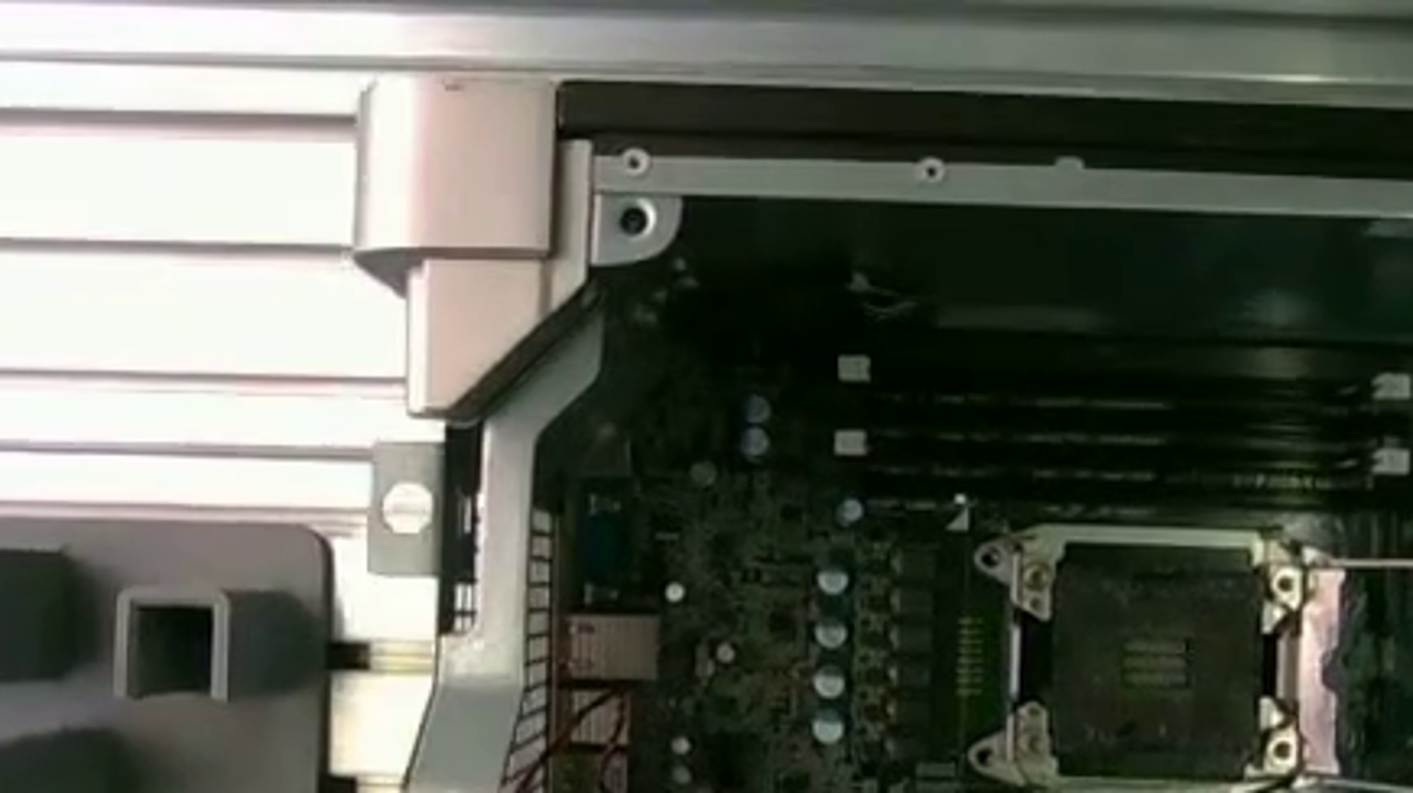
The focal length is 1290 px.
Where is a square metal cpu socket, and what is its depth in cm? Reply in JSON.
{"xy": [1145, 697], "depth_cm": 36.2}
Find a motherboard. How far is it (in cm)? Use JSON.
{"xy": [1232, 654], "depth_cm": 36.1}
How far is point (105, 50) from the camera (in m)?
0.386
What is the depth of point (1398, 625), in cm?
36.5
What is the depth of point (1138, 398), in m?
0.363
